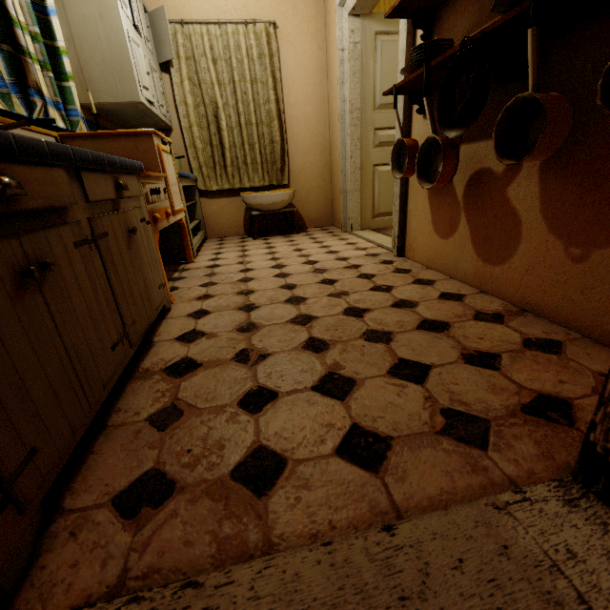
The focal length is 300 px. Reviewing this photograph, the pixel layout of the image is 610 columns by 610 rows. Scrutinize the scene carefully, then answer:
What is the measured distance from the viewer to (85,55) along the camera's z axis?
7.69 ft

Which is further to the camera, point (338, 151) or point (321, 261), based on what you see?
point (338, 151)

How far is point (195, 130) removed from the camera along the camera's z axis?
370cm

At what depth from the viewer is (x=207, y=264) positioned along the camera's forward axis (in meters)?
2.84

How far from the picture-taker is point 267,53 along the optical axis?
3.51 meters

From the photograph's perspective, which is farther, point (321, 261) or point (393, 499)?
point (321, 261)

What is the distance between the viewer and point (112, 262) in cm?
113

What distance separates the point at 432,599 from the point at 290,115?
4.52 metres

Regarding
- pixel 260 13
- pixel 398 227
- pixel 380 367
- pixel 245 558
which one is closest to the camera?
pixel 245 558

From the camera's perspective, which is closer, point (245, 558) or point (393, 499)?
point (245, 558)

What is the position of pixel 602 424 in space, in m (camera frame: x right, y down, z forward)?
(0.57, 0.23, 0.59)

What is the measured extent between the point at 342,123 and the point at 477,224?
7.97ft

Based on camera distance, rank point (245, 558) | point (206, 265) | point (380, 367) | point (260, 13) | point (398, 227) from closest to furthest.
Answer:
point (245, 558) → point (380, 367) → point (398, 227) → point (206, 265) → point (260, 13)

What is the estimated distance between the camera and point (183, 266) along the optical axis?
9.32 feet

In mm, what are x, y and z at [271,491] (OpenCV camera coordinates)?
(-79, 436, 714)

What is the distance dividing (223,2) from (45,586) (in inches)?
190

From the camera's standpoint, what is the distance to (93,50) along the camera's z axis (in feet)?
7.69

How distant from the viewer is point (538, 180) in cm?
133

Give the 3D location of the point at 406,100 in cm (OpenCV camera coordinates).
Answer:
(72, -145, 216)

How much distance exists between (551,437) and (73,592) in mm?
1106

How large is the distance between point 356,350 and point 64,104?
103 inches

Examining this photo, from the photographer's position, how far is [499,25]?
1.11 metres

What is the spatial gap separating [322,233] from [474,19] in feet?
8.45
